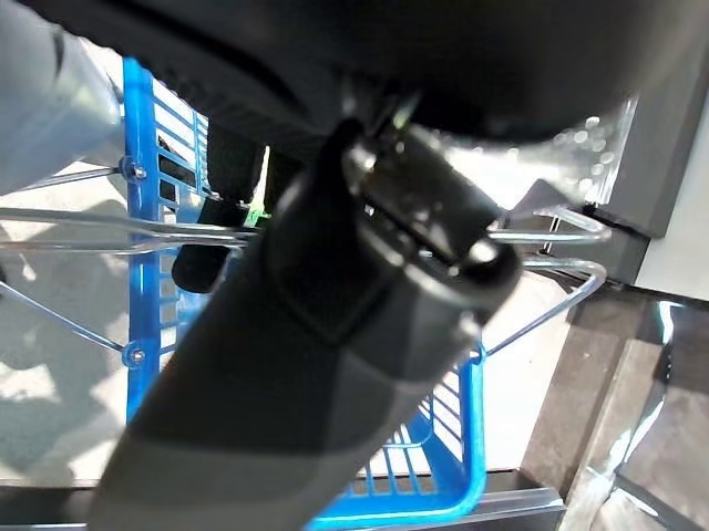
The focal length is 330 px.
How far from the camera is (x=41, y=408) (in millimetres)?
456

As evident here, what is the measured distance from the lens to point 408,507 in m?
0.256

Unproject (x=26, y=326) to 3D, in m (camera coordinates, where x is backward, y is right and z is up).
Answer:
(-0.435, -0.445, -0.058)

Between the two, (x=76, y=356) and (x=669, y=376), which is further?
(x=669, y=376)

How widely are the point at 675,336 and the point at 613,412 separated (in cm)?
25.9

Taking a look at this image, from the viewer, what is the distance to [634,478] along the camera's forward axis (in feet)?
2.753

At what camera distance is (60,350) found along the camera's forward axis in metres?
0.455

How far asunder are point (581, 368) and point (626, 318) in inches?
6.64

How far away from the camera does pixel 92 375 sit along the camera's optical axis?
18.65 inches

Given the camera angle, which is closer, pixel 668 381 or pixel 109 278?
pixel 109 278

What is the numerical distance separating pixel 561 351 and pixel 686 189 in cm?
46.8

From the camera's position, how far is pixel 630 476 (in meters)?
0.846

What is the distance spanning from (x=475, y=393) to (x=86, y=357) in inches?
20.59

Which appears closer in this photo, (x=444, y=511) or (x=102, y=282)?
(x=444, y=511)

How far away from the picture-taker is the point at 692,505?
74.0 centimetres

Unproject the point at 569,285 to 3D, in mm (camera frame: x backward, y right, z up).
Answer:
(-873, 556, -6)

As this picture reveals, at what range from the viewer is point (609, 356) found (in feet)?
2.663

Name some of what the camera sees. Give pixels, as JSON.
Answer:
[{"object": "wire handle", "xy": [531, 236]}]
